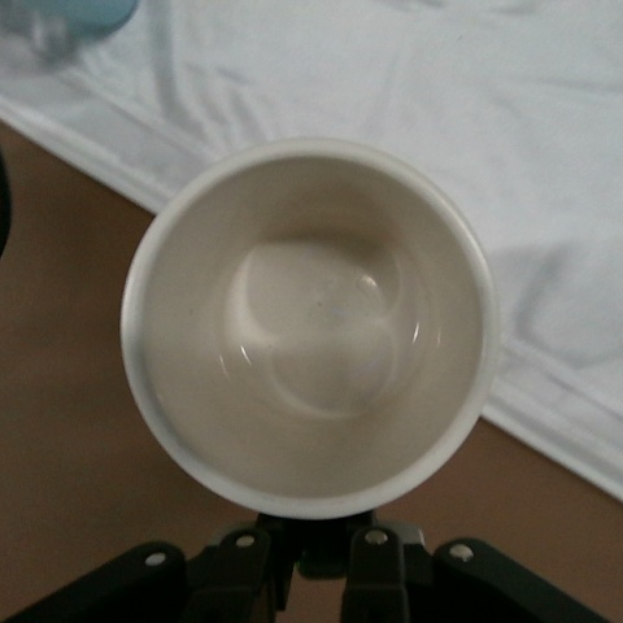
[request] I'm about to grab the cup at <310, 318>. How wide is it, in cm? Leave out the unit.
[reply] 9.0
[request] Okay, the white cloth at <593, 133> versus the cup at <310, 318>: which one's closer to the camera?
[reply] cup
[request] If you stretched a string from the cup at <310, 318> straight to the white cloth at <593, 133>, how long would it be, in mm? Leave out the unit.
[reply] 235
